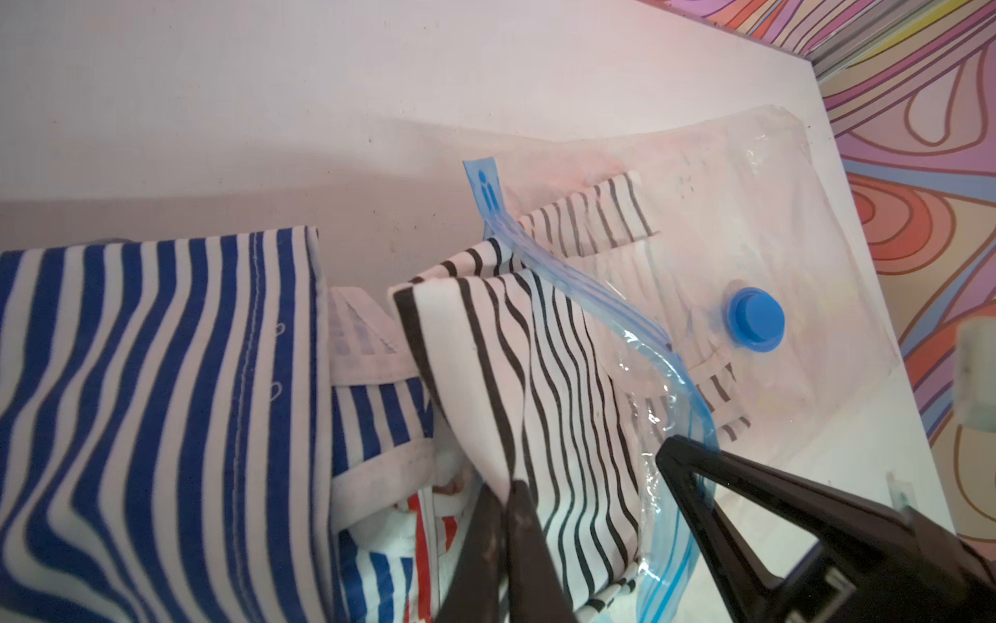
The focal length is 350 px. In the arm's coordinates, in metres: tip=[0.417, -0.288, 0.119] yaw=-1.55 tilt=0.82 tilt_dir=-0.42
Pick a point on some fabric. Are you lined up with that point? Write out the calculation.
Fabric: at (167, 398)
Going straight down, the gripper lands at: (420, 456)
Offset right in the image ~ -0.090 m
Offset up in the image ~ 0.027 m
Image right, in the arm's axes = (cos(yaw), sin(yaw)) = (cos(-1.55), sin(-1.55)) = (0.021, -1.000)
Image up, in the arm's axes = (-sin(yaw), cos(yaw)) = (1.000, 0.021)
Move = offset right * image right + offset up * image up = -0.090 * (0.021, -1.000) + 0.027 * (1.000, 0.021) = (0.025, 0.091) m
New position = tip + move = (0.417, -0.288) + (0.025, 0.091) = (0.442, -0.197) m
Length of the move = sqrt(0.025**2 + 0.091**2) = 0.094 m
Lined up (within 0.02 m)? 0.094 >= 0.02, so no
